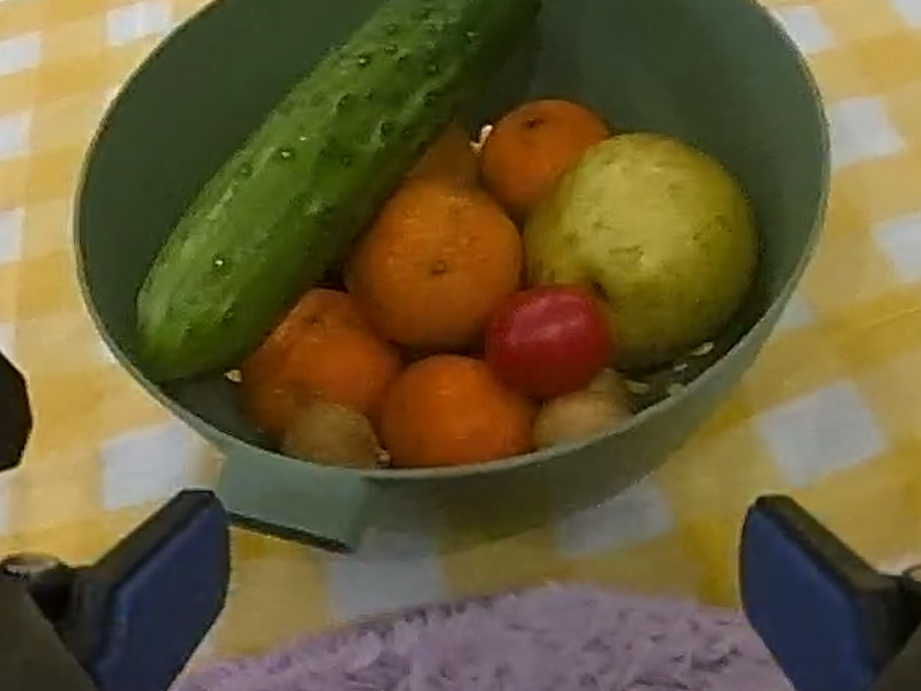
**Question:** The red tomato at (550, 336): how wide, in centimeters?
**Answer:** 3.1

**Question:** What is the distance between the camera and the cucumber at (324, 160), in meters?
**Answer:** 0.264

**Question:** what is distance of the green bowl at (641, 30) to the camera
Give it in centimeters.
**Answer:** 33.3

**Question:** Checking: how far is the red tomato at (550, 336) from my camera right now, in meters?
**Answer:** 0.269

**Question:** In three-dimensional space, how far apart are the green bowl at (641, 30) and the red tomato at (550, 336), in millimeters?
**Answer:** 112

